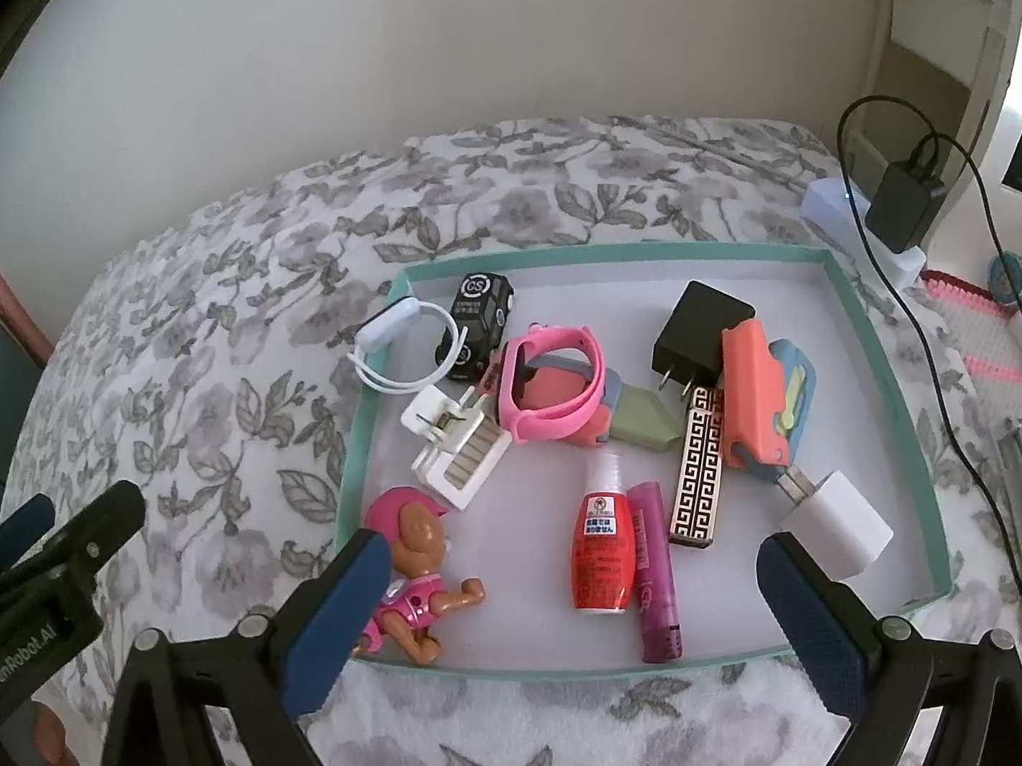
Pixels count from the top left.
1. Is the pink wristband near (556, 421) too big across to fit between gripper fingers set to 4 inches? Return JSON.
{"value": false}
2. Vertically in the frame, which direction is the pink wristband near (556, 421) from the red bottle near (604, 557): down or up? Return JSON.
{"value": "up"}
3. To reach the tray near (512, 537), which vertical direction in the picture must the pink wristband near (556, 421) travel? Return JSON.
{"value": "down"}
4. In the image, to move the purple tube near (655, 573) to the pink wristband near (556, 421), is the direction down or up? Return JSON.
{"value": "up"}
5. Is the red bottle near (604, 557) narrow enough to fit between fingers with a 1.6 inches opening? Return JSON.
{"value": true}
